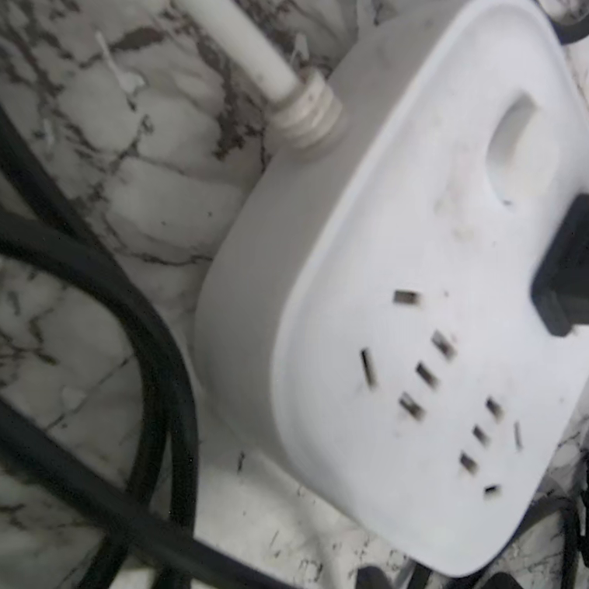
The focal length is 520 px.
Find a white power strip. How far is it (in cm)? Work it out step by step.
Position in the image: (379, 357)
Opposite edges: (312, 488), (559, 46)
Span in pixels = sqrt((559 - 312)^2 + (488 - 46)^2) = 506 px
Real span ≈ 9.1 cm
Distance from the camera = focal length * real span / span in pixels = 520 * 9.1 / 506 = 9.4 cm
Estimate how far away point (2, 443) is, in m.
0.074
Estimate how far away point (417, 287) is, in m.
0.089
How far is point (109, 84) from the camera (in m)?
0.083
